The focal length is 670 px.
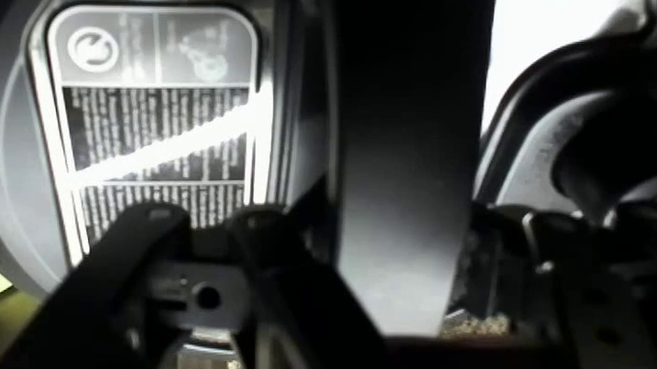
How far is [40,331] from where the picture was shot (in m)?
0.09

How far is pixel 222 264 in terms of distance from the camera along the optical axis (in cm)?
11.7

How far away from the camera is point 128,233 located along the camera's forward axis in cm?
11.6

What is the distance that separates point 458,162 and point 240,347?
60 millimetres

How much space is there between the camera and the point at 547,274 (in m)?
0.12

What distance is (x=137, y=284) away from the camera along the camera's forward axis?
0.11m

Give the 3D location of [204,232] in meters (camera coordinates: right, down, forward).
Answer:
(-0.023, 0.009, 0.125)

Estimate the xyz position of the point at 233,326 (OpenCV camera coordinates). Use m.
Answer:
(-0.017, 0.025, 0.118)

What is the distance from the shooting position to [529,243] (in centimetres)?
14.0

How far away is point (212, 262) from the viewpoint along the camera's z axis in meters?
0.12

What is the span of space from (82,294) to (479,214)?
0.315ft

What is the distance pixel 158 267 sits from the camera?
11.4 cm

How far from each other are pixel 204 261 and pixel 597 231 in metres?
0.07

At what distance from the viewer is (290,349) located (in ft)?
0.29

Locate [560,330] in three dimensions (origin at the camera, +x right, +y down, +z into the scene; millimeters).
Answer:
(33, 21, 105)
